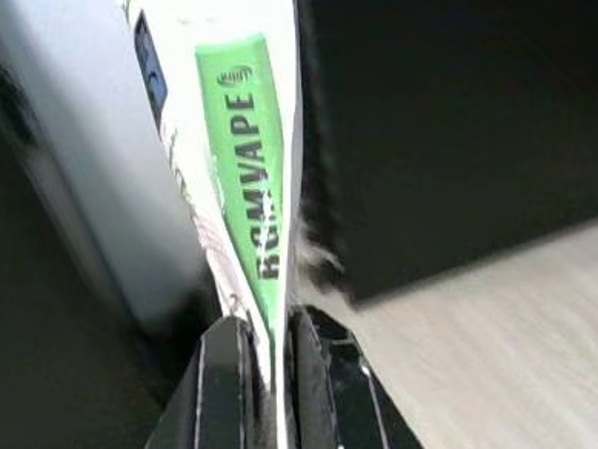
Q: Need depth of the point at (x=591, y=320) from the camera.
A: Approx. 96.9 cm
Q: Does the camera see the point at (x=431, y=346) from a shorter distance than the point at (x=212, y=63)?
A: Nope
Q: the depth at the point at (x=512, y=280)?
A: Approx. 104.5 cm
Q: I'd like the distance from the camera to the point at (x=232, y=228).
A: Approx. 11.5 cm
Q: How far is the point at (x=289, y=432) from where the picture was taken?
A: Approx. 9.2 cm
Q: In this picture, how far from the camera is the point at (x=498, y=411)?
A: Approx. 88.1 cm
